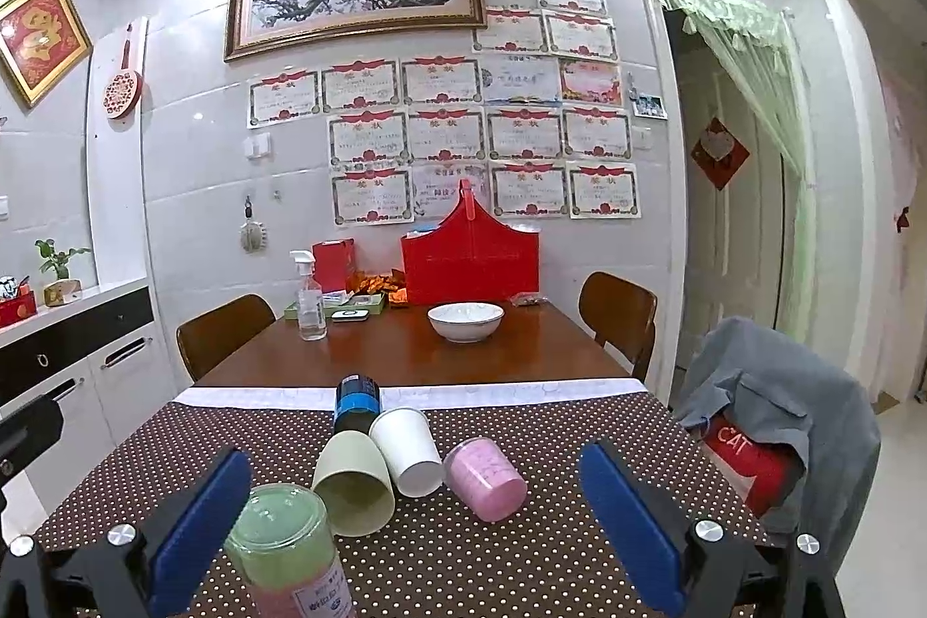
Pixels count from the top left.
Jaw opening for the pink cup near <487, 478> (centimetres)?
Around 5.9cm across.
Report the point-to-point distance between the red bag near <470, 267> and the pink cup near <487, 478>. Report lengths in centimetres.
Estimated: 89.6cm.
